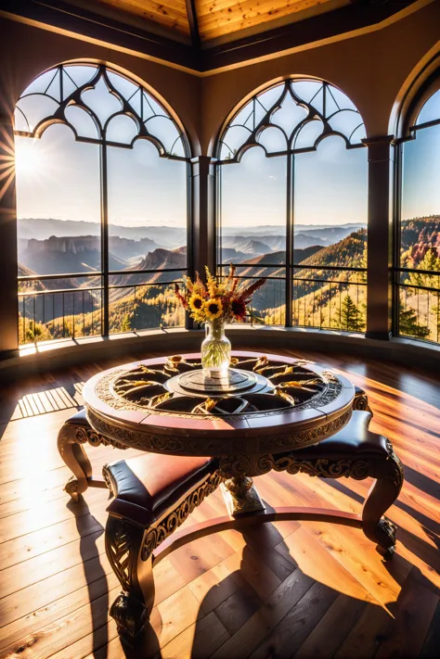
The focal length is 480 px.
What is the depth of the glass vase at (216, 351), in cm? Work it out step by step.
Opposite edges: (215, 320), (215, 379)
Physical span ≈ 29.0 cm
Span in pixels = 379 - 320 = 59 px
Distance = focal length · physical span / span in pixels = 480 · 29.0 / 59 = 235.9 cm
